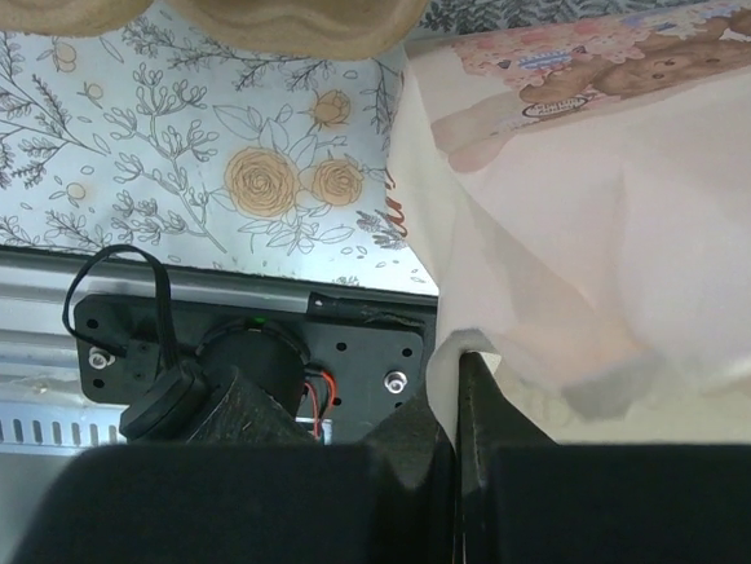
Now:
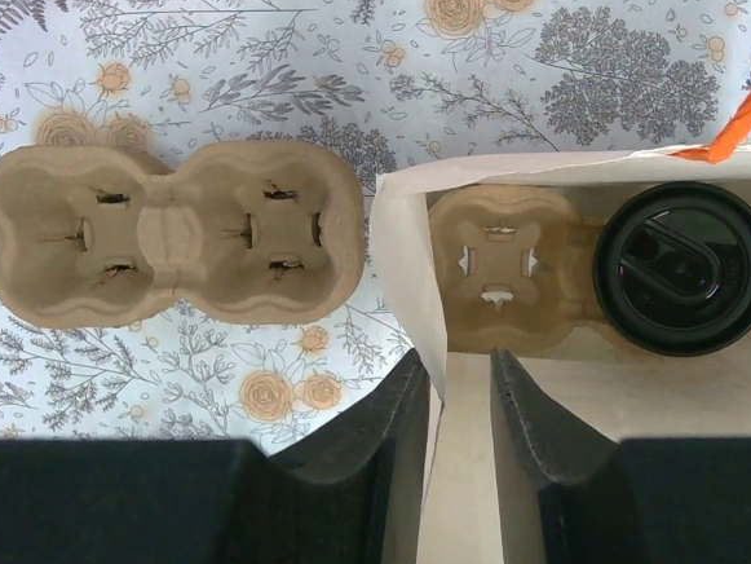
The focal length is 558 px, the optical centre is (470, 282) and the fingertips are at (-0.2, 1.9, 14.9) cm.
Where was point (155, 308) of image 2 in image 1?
[110, 10]
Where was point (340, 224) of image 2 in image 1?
out of view
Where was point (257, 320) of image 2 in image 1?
[276, 44]
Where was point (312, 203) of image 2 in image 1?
out of view
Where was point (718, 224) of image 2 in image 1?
out of view
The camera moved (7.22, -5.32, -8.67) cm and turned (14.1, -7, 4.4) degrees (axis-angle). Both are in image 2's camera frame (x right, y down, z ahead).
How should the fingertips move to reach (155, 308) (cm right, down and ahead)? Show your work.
Same point in image 1: (110, 10)
Lens distortion: small
With the camera's turn undone = (110, 10) rotated by (-14.1, 7, -4.4) degrees = (210, 198)
Disparity in y = 198 - 308 = -110 px
Pixels from centre = 198 - 282 = -84 px
Depth = (focal length × move down - pixels from centre × move ahead) / disparity = (558 × (-5.32) - (-84) × (-8.67)) / (-110) = (-2968.56 - 728.28) / (-110) = -3696.84 / (-110) = 33.6 cm
Right of the camera ≈ -19.2 cm
Down from the camera ≈ 1.6 cm
From the fingertips = (right, down, depth) - fingertips = (-19.2, 1.6, 33.6) - (-0.2, 1.9, 14.9) = (-19.0, -0.3, 18.7) cm
Would closing now pinch that exact spot? no
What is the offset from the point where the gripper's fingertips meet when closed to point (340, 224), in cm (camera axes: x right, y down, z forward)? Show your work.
Same point in image 1: out of view, so can't triangulate
Depth by eye ≈ 31.7 cm
Right of the camera = (x - centre x) × depth / focal length = (340 - 470) × 31.7 / 558 = -7.4 cm
Down from the camera = (y - centre y) × depth / focal length = (224 - 282) × 31.7 / 558 = -3.3 cm
From the fingertips = (right, down, depth) - fingertips = (-7.4, -3.3, 31.7) - (-0.2, 1.9, 14.9) = (-7.2, -5.2, 16.8) cm
Would closing now pinch that exact spot? no
